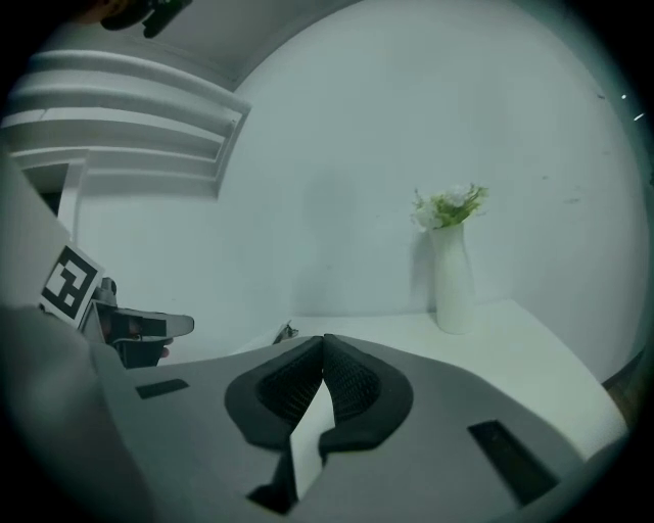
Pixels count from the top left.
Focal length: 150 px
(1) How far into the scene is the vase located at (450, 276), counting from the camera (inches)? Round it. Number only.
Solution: 11
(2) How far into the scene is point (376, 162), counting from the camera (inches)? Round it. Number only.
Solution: 16
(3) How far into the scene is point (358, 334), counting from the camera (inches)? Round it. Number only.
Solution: 16
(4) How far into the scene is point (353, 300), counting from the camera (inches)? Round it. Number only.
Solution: 21
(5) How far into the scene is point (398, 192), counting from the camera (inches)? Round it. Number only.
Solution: 16
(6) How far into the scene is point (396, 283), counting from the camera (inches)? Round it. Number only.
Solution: 17
